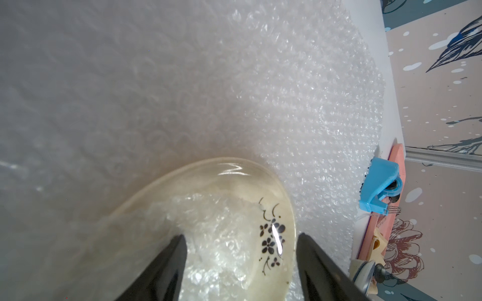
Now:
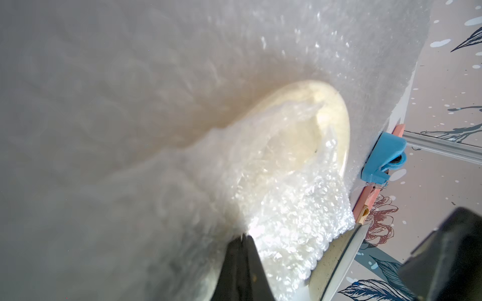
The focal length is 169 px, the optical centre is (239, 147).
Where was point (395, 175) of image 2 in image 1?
[411, 196]
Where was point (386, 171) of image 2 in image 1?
[384, 200]
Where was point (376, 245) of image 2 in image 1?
[406, 281]
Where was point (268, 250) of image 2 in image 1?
out of view
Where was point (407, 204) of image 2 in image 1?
[431, 228]
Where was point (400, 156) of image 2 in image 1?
[395, 182]
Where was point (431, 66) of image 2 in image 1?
[412, 86]
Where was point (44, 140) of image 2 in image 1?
out of view
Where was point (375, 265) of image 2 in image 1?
out of view
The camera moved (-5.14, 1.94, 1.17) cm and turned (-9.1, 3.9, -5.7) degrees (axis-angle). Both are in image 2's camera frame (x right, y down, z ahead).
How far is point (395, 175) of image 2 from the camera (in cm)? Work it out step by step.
Match in image 1: (411, 196)
Lens distortion: small
Without the rotation = (411, 196) rotated by (9.1, -3.9, 5.7) degrees = (380, 180)
Disparity in x = 380 − 395 = -15 px
Pixels from centre = 380 − 239 = 141 px
Depth = (focal length × move right − pixels from centre × move ahead) ÷ disparity = (169 × (-5.14) − 141 × 1.17) ÷ (-15) = (-868.66 − 164.97) ÷ (-15) = -1033.63 ÷ (-15) = 68.9 cm
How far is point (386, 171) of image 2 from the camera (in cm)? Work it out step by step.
Match in image 1: (384, 200)
Lens distortion: small
Without the rotation = (384, 200) rotated by (9.1, -3.9, 5.7) degrees = (356, 182)
Disparity in x = 356 − 386 = -30 px
Pixels from centre = 356 − 239 = 117 px
Depth = (focal length × move right − pixels from centre × move ahead) ÷ disparity = (169 × (-5.14) − 117 × 1.17) ÷ (-30) = (-868.66 − 136.89) ÷ (-30) = -1005.55 ÷ (-30) = 33.5 cm
